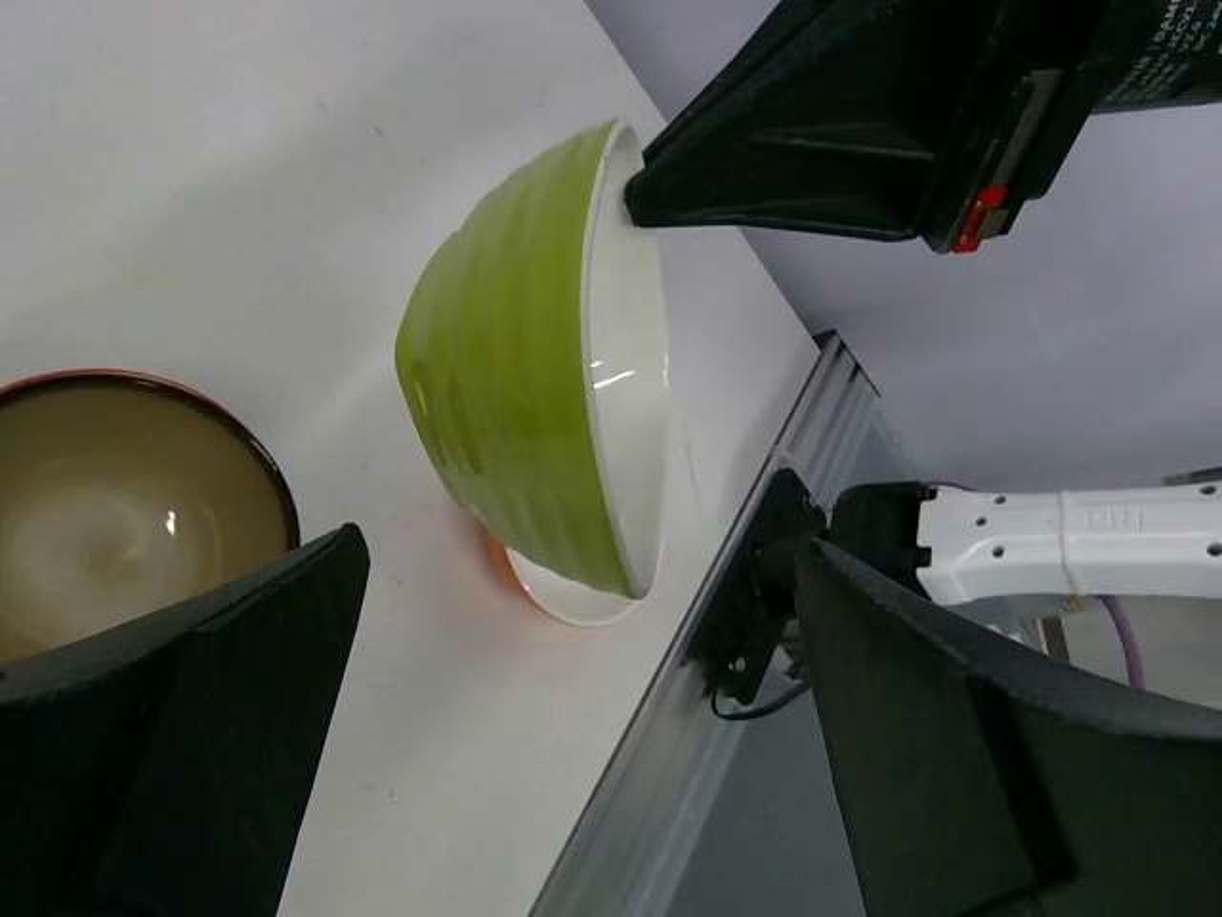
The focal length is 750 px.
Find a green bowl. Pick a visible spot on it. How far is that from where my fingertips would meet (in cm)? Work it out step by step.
Where the fingertips would meet: pixel (578, 552), depth ≈ 14.9 cm
Green bowl: pixel (516, 365), depth ≈ 13.7 cm
Forward = object depth - fingertip depth = 13.7 - 14.9 = -1.2 cm
Right of the fingertips ≈ -1.1 cm
Down from the fingertips ≈ -3.6 cm
Straight-line distance = √(forward² + right² + down²) = √((-1.2)² + (-1.1)² + (-3.6)²) = 4.0 cm
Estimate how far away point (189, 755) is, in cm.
8.9
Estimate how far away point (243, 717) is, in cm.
10.1
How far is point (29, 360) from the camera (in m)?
0.317
